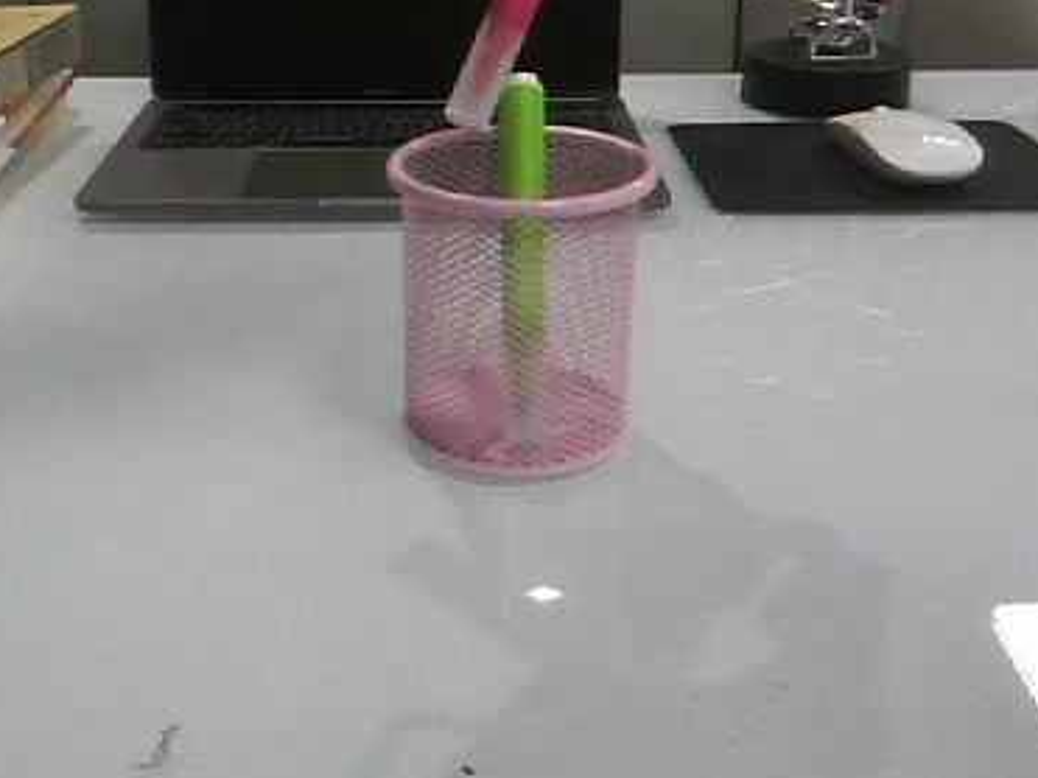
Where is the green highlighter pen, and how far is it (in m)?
(521, 104), 0.483 m
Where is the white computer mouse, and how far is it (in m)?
(919, 146), 0.731 m
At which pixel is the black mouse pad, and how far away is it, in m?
(863, 160), 0.738 m
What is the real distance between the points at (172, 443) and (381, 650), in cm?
14.4
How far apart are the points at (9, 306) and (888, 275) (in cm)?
39.8
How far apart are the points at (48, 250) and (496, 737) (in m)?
0.41
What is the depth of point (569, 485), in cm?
46.0
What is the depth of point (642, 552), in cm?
42.7
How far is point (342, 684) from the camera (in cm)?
37.0
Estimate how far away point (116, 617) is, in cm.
39.7
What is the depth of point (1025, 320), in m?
0.59
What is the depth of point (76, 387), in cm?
53.4
